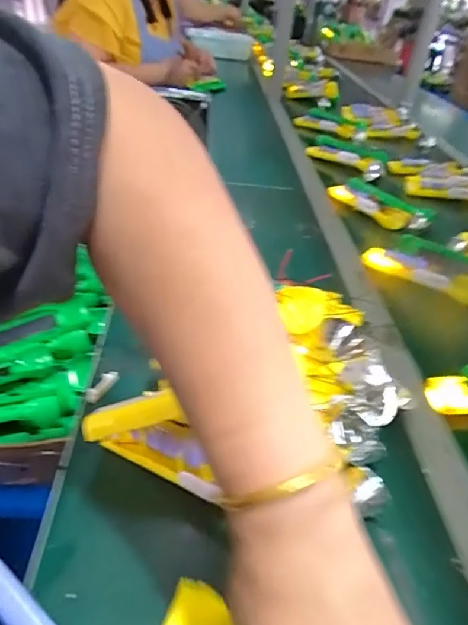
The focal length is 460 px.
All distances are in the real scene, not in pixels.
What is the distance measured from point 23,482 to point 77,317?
0.23m

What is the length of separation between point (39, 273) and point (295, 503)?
0.461ft

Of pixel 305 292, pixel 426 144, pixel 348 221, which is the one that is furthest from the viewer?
pixel 426 144

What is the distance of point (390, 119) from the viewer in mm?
1341

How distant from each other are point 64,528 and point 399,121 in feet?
4.58

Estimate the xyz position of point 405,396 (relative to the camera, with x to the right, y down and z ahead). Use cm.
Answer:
(16.4, 8.0, 43.8)

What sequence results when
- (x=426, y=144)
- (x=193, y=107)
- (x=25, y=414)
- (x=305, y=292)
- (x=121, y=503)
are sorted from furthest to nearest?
1. (x=426, y=144)
2. (x=193, y=107)
3. (x=25, y=414)
4. (x=305, y=292)
5. (x=121, y=503)

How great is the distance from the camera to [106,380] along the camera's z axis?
16.96 inches

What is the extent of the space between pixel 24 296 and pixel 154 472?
0.22m

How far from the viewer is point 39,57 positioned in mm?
163

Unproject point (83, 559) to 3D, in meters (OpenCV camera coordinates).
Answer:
(-0.103, 0.169, 0.314)

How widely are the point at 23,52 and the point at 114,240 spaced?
72 mm

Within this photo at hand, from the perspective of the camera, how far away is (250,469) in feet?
0.63

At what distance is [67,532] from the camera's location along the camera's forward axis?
0.33m

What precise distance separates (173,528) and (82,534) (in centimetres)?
6.6

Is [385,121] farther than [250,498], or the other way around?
[385,121]

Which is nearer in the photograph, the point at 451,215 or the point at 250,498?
the point at 250,498

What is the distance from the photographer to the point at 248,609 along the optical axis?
0.20m

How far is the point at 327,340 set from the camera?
38.3 centimetres

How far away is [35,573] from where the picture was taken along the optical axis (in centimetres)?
30.0

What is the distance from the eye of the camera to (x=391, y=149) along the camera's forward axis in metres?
1.34

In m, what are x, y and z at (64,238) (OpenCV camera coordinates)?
(-0.065, -0.029, 0.177)
